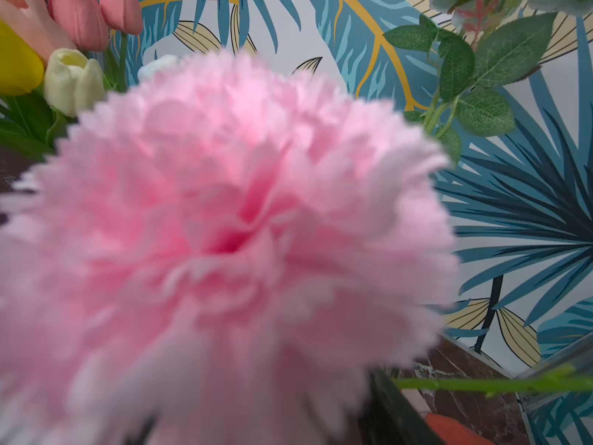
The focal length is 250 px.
If you cropped rows off the bottom of the photo one at a time, which of the white tulip at (74, 90) or the bloom at (30, 22) would disappear first? -> the white tulip
On a round trip from its current spot to the bloom at (30, 22) and back, does the gripper's return leg head left in the camera view? -> no
